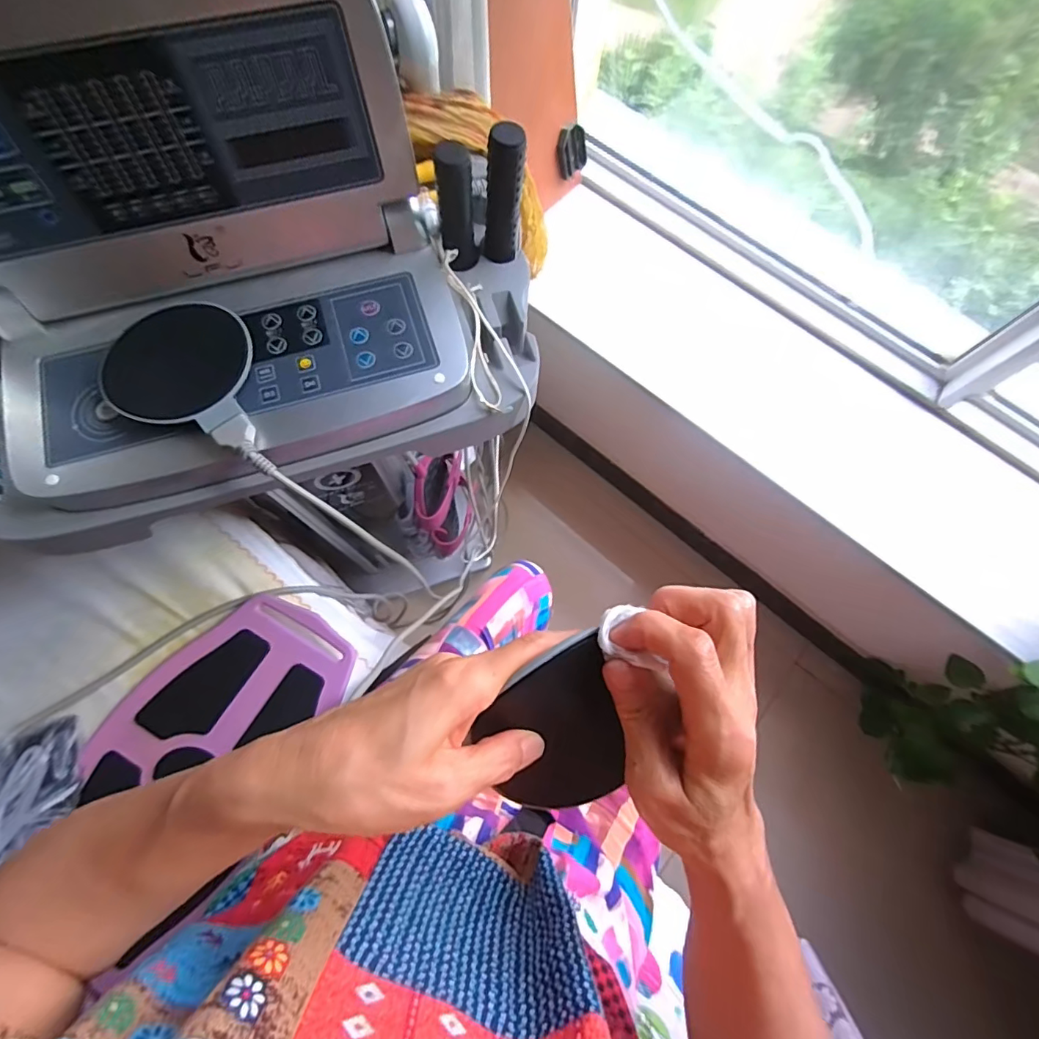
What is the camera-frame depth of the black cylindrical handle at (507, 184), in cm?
42.2
